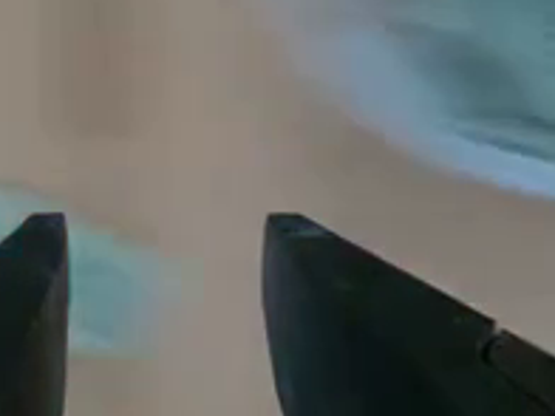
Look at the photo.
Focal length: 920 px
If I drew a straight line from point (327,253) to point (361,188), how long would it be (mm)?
148 millimeters
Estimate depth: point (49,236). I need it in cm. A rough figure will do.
10 centimeters
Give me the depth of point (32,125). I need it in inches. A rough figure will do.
10 inches
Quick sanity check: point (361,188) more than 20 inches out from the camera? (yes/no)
no
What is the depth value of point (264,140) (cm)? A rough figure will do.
25 centimeters
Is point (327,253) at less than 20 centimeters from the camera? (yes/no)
yes
